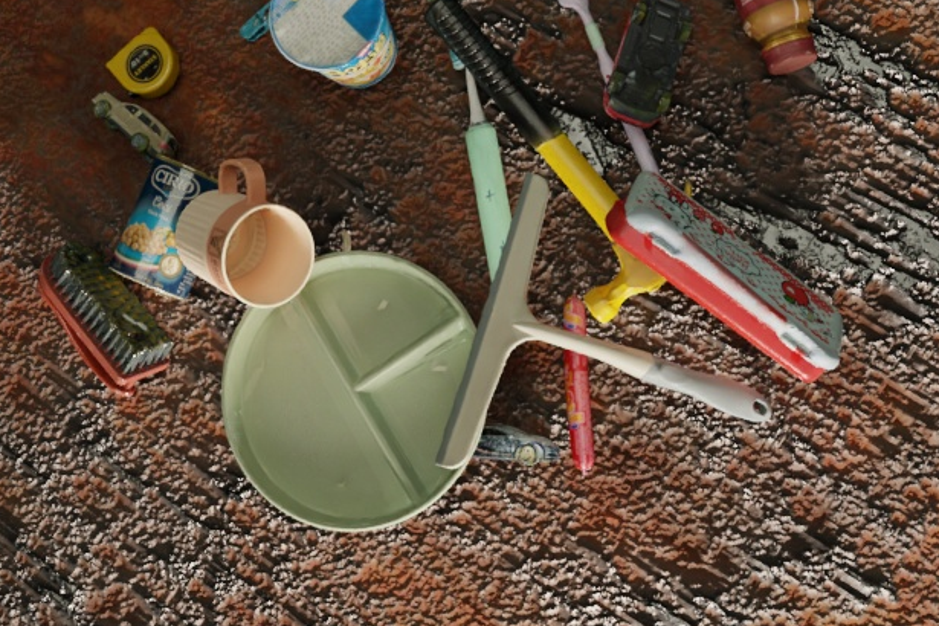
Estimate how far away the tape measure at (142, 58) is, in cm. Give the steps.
Edges: (127, 43), (167, 92)
True span ≈ 5.8 cm
Span in the image = √((167 - 127)² + (92 - 43)²) = 63 px
Focal length ≈ 1400 px
Distance from the camera = focal length × true span / span in the image = 1400 × 5.8 / 63 = 128.9 cm
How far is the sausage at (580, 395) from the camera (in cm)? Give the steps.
Edges: (572, 293), (582, 474)
True span ≈ 14.8 cm
Span in the image = √((582 - 572)² + (474 - 293)²) = 181 px
Distance from the camera = focal length × true span / span in the image = 1400 × 14.8 / 181 = 114.5 cm
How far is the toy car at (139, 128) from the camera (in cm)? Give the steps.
Edges: (97, 94), (173, 156)
True span ≈ 8.9 cm
Span in the image = √((173 - 97)² + (156 - 94)²) = 98 px
Distance from the camera = focal length × true span / span in the image = 1400 × 8.9 / 98 = 127.1 cm
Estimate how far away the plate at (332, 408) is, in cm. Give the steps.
Edges: (348, 251), (348, 532)
True span ≈ 23.1 cm
Span in the image = 532 - 251 = 281 px
Distance from the camera = focal length × true span / span in the image = 1400 × 23.1 / 281 = 115.1 cm
